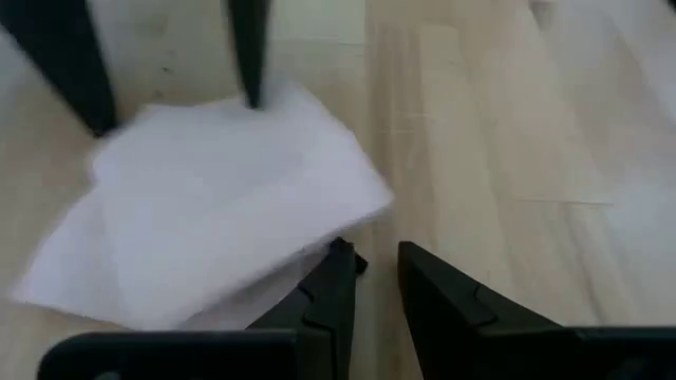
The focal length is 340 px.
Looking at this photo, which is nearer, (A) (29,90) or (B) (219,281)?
(B) (219,281)

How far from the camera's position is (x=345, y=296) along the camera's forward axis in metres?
0.076

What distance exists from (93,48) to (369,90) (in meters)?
0.094

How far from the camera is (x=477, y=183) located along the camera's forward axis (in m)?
0.122

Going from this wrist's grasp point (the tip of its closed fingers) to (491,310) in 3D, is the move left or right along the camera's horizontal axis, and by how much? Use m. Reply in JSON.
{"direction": "right", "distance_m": 0.018}

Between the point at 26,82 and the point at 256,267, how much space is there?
4.09 inches

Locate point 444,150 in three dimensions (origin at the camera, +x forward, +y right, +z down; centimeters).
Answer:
(13.0, 3.9, -1.6)

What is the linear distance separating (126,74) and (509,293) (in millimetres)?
153

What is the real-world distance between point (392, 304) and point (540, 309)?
0.151ft

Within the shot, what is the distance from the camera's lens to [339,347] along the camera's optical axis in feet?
0.219

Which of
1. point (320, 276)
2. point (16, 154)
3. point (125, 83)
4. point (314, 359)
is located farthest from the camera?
point (125, 83)

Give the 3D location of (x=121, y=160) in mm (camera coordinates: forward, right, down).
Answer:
(104, -67, -10)

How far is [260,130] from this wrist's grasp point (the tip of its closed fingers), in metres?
0.056

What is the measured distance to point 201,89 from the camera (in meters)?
0.125

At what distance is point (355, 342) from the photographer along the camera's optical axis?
0.302ft

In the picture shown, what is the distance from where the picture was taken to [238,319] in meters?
0.095

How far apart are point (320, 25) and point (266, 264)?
113 millimetres

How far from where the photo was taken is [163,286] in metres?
0.090

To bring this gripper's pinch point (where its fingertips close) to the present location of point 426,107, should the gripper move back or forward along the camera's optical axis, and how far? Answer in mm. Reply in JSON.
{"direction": "forward", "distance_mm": 31}

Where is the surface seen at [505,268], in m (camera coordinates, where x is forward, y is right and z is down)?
(0.108, 0.052, 0.024)

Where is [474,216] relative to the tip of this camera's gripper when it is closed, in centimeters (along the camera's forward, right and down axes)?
(0.6, 3.5, -1.1)

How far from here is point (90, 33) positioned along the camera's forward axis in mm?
98

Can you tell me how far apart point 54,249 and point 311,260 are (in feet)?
0.228

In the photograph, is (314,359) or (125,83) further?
(125,83)

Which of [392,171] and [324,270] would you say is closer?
[324,270]

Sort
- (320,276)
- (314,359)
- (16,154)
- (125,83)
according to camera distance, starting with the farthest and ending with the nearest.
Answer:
(125,83), (16,154), (320,276), (314,359)

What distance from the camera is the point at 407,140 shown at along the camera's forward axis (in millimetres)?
131
